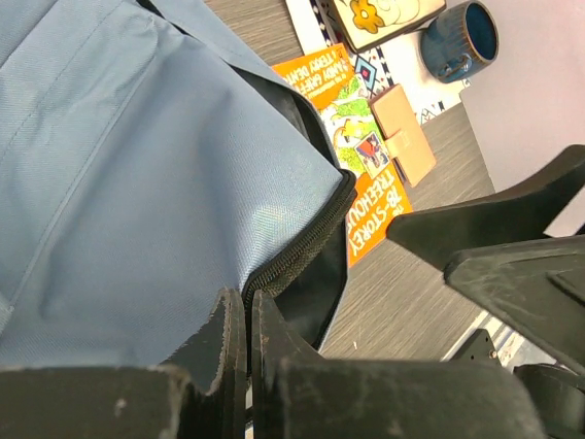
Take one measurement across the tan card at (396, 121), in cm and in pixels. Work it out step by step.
Real size ≈ 10.7 cm
Opposite edges: (382, 92), (422, 177)
Size in the image = √((422 - 382)² + (177 - 92)²) = 94 px
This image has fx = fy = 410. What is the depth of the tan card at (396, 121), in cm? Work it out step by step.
Distance = focal length · real size / size in the image = 410 · 10.7 / 94 = 46.7 cm
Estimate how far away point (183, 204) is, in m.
0.207
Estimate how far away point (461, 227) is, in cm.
22.0
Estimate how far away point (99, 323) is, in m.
0.207
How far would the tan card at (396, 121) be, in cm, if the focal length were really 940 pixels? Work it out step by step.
Distance = focal length · real size / size in the image = 940 · 10.7 / 94 = 107.0 cm
